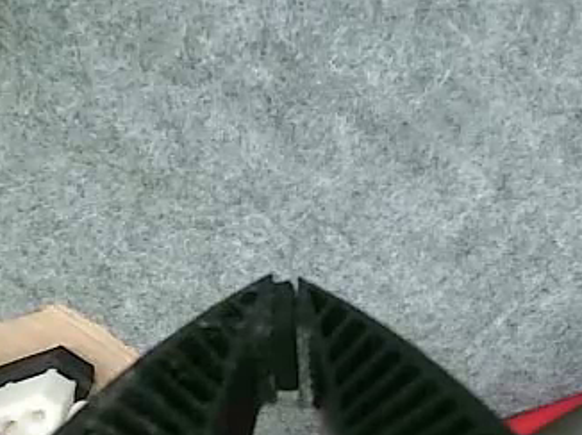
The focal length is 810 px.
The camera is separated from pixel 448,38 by 8.6 in.
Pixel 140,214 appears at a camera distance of 9.7 in.
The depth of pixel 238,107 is 9.1 in.
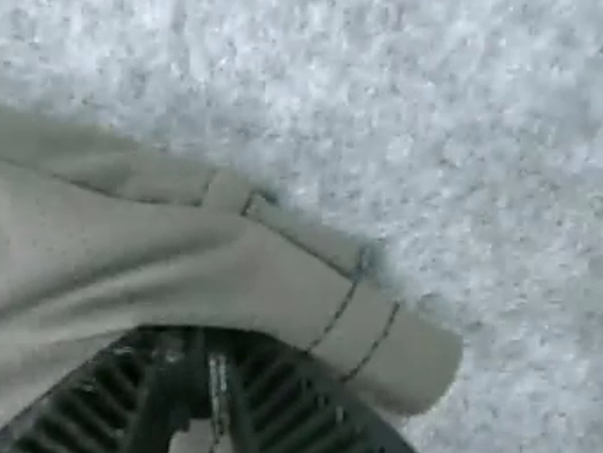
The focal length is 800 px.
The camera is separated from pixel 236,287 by 5.0 in.
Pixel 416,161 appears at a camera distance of 5.1 in.
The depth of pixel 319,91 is 4.9 in.
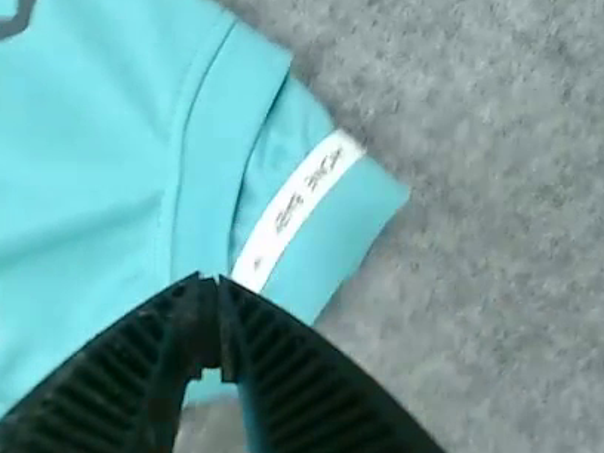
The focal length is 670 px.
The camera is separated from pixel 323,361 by 4.2 in.
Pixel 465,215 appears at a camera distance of 8.7 in.
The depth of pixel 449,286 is 9.0 in.
